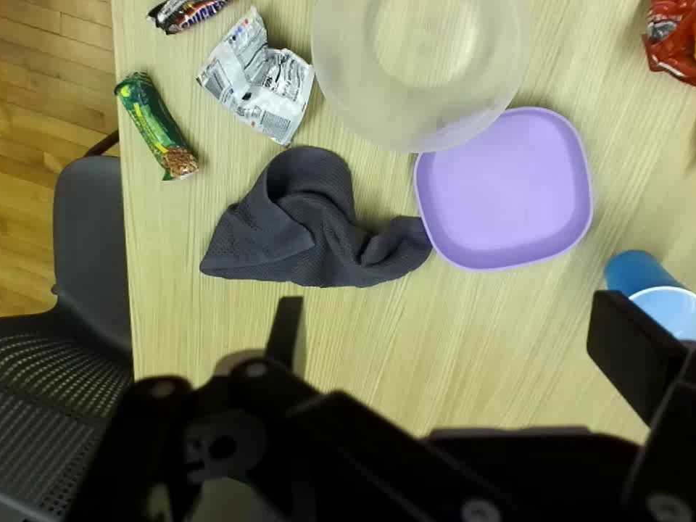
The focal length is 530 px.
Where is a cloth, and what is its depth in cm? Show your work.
Location: (315, 224)
Endpoints: (313, 286), (327, 150)
Apparent span = sqrt((327 - 313)**2 + (286 - 150)**2) = 137 px
Actual span ~ 17.6 cm
Depth = focal length * actual span / apparent span = 530 * 17.6 / 137 = 68.1 cm
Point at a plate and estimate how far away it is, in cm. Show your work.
Location: (504, 188)
Endpoints: (423, 219), (587, 164)
Apparent span = sqrt((587 - 423)**2 + (219 - 164)**2) = 173 px
Actual span ~ 18.6 cm
Depth = focal length * actual span / apparent span = 530 * 18.6 / 173 = 57.0 cm
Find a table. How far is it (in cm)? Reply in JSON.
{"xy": [387, 349], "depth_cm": 76.2}
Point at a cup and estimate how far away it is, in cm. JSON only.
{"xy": [670, 307], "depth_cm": 53.3}
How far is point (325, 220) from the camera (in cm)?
63.7
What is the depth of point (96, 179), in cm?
105.4
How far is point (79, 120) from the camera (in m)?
1.48
